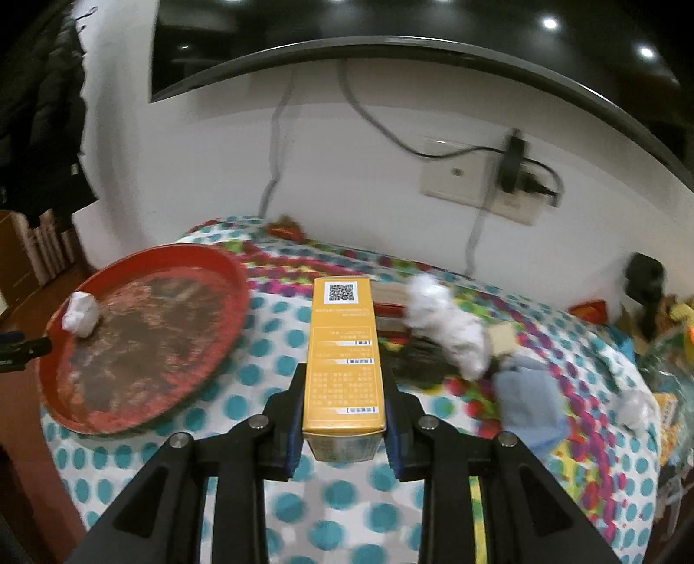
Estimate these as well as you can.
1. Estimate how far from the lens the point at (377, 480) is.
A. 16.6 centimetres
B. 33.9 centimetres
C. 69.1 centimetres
A
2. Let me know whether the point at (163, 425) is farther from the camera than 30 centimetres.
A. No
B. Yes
A
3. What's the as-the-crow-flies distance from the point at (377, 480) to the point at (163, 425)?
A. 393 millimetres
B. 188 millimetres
B
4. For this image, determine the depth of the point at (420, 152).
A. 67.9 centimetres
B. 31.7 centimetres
B
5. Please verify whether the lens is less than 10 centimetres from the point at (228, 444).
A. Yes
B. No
A
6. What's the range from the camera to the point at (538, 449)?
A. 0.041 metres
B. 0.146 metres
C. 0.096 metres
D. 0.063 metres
B
